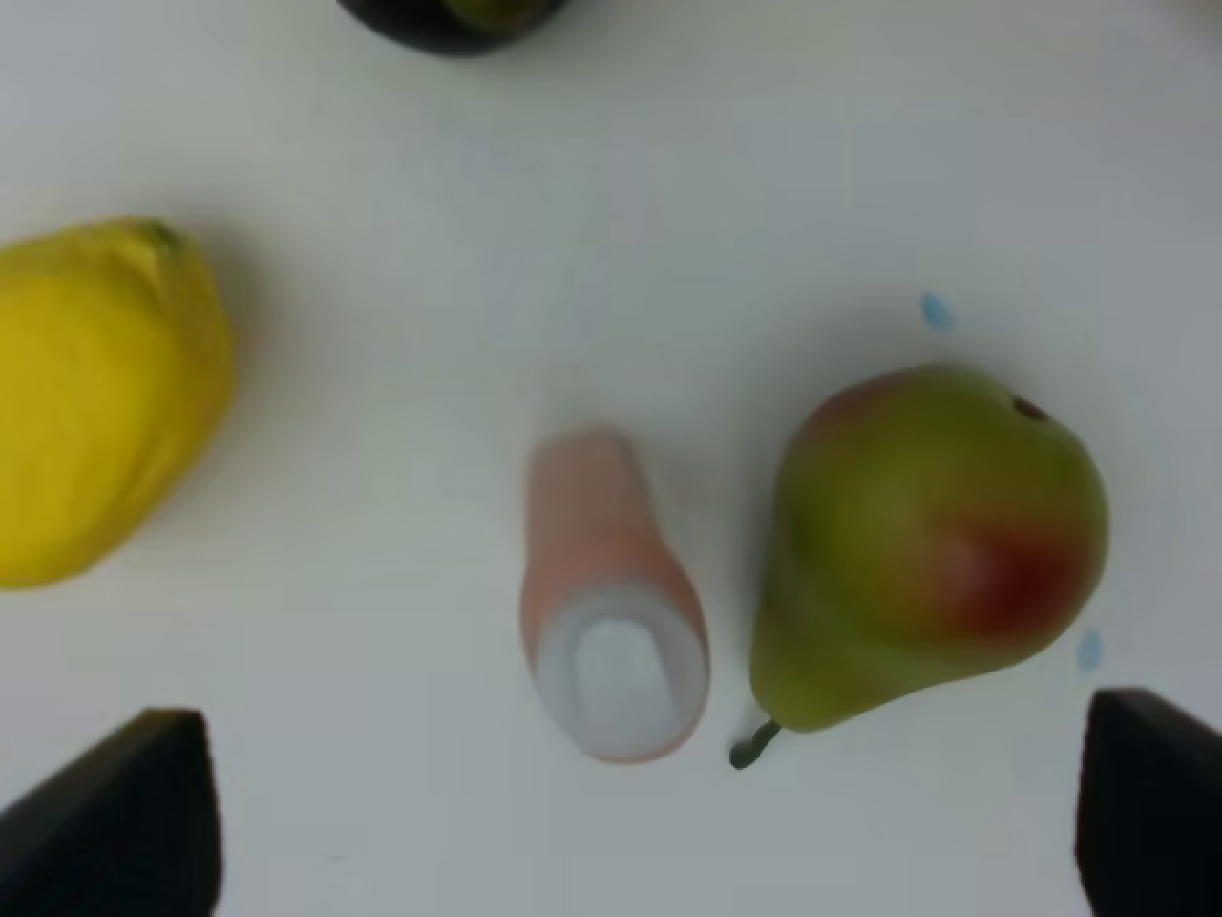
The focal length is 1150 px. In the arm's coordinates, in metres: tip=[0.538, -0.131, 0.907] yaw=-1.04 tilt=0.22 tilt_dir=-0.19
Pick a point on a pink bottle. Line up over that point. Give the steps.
Pink bottle: pixel (613, 621)
Going straight down, the gripper lands at: (523, 432)
Gap right in the image ≈ 0.006 m
Gap up in the image ≈ -0.011 m
Image right, in the arm's axes = (cos(yaw), sin(yaw)) = (cos(-1.04), sin(-1.04)) = (0.506, -0.862)
Image up, in the arm's axes = (-sin(yaw), cos(yaw)) = (0.862, 0.506)
Move = gap right * image right + gap up * image up = 0.006 * (0.506, -0.862) + (-0.011) * (0.862, 0.506) = (-0.006, -0.011) m
Goal = tip + move = (0.538, -0.131) + (-0.006, -0.011) = (0.532, -0.142) m
Distance to move = sqrt((-0.006)^2 + (-0.011)^2) = 0.013 m
Already lined up (within 0.02 m)? 0.013 < 0.02, so yes
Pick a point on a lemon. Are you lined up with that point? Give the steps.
Lemon: pixel (117, 339)
Going straight down, the gripper lands at: (523, 432)
Gap right in the image ≈ -0.080 m
Gap up in the image ≈ 0.032 m
Image right, in the arm's axes = (cos(yaw), sin(yaw)) = (cos(-1.04), sin(-1.04)) = (0.506, -0.862)
Image up, in the arm's axes = (-sin(yaw), cos(yaw)) = (0.862, 0.506)
Move = gap right * image right + gap up * image up = -0.080 * (0.506, -0.862) + 0.032 * (0.862, 0.506) = (-0.013, 0.085) m
Goal = tip + move = (0.538, -0.131) + (-0.013, 0.085) = (0.525, -0.046) m
Distance to move = sqrt((-0.013)^2 + 0.085^2) = 0.086 m
Lined up (within 0.02 m)? 0.086 >= 0.02, so no
